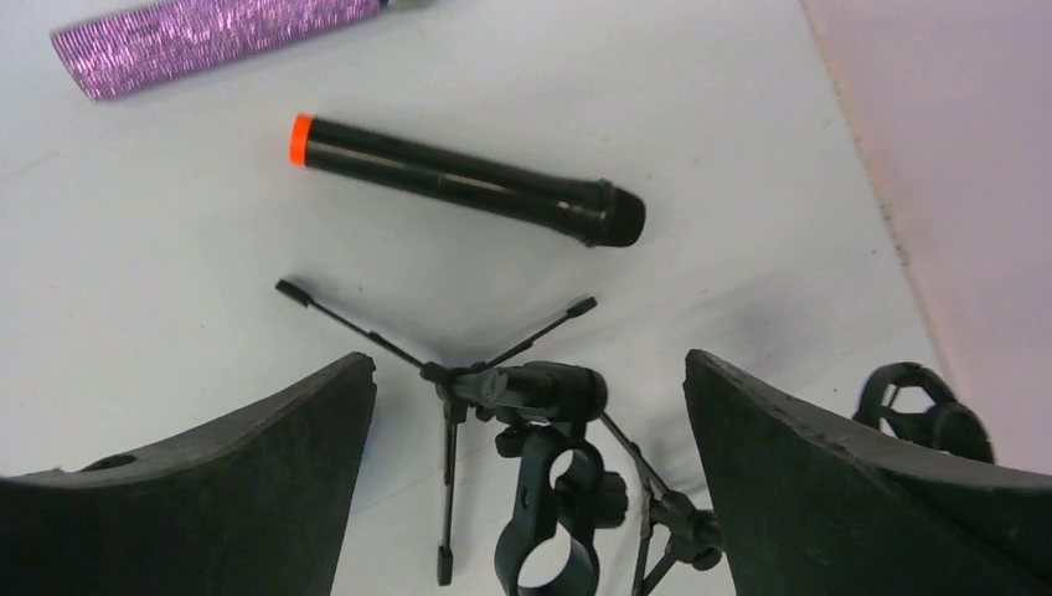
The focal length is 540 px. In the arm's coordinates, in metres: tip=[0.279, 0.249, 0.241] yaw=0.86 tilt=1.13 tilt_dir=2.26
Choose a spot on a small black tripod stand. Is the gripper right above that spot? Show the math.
Small black tripod stand: at (546, 411)
Going straight down, the gripper lands at: (510, 366)
Error right in the image ≈ 0.010 m
Error up in the image ≈ -0.014 m
Image right, in the arm's axes = (cos(yaw), sin(yaw)) = (cos(0.86), sin(0.86)) = (0.652, 0.758)
Image up, in the arm's axes = (-sin(yaw), cos(yaw)) = (-0.758, 0.652)
Move = error right × image right + error up × image up = 0.010 × (0.652, 0.758) + (-0.014) × (-0.758, 0.652) = (0.017, -0.002) m
Goal = tip + move = (0.279, 0.249) + (0.017, -0.002) = (0.296, 0.247) m
Distance to move = √(0.017² + (-0.002)²) = 0.017 m
Lined up (within 0.02 m)? 0.017 < 0.02, so yes
